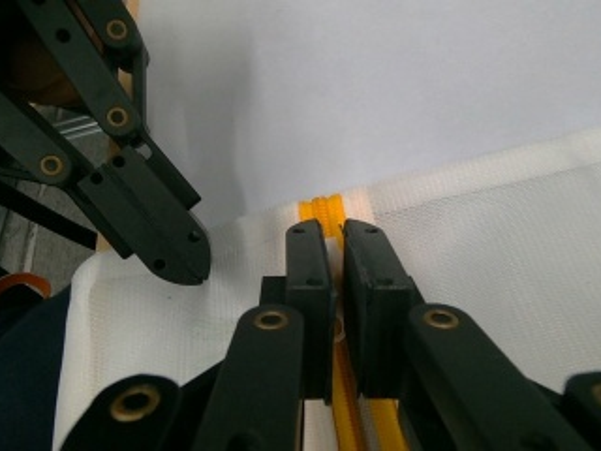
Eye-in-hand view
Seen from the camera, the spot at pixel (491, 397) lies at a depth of 48 mm.
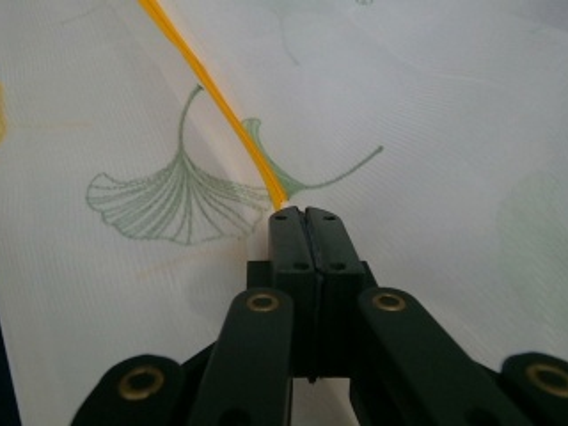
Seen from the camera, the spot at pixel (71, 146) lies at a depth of 147 mm.
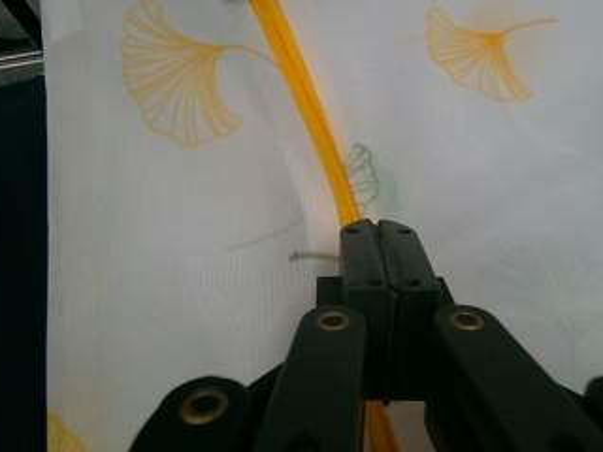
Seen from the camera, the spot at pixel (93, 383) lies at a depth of 118 mm.
